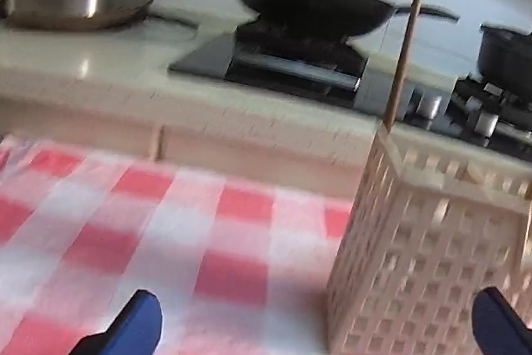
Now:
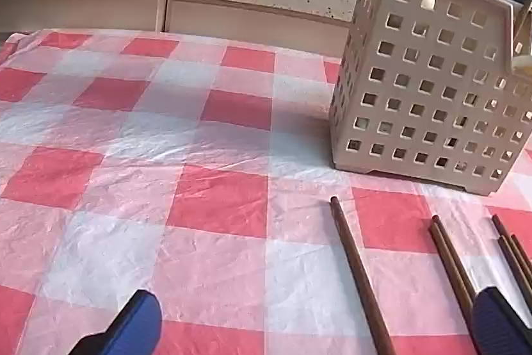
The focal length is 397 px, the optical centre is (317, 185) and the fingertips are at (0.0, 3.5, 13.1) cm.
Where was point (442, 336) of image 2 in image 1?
out of view
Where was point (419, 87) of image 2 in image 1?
[424, 290]
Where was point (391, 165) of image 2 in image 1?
out of view
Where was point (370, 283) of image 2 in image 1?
out of view
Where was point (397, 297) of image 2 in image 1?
out of view
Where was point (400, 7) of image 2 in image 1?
[411, 214]
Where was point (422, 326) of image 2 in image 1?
out of view
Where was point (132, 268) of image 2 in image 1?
out of view
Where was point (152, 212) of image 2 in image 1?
out of view
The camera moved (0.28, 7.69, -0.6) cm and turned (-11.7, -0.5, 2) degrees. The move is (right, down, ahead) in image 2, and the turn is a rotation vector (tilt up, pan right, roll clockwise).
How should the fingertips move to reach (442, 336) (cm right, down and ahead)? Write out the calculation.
In image 1: out of view, so can't triangulate
Depth by eye ≈ 18.7 cm
Right of the camera ≈ 6.4 cm
Down from the camera ≈ 7.8 cm
Offset = (right, down, depth) - fingertips = (6.4, 7.8, 18.7) - (0.0, 3.5, 13.1) = (6.4, 4.3, 5.6) cm
Would the fingertips close on that exact spot? no
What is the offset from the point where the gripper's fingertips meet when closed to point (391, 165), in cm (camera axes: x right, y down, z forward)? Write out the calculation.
In image 1: out of view, so can't triangulate
Depth by eye ≈ 28.1 cm
Right of the camera = (x - centre x) * depth / focal length = (391 - 317) * 28.1 / 397 = 5.2 cm
Down from the camera = (y - centre y) * depth / focal length = (165 - 185) * 28.1 / 397 = -1.4 cm
Offset = (right, down, depth) - fingertips = (5.2, -1.4, 28.1) - (0.0, 3.5, 13.1) = (5.2, -4.9, 15.0) cm
Would the fingertips close on that exact spot? no
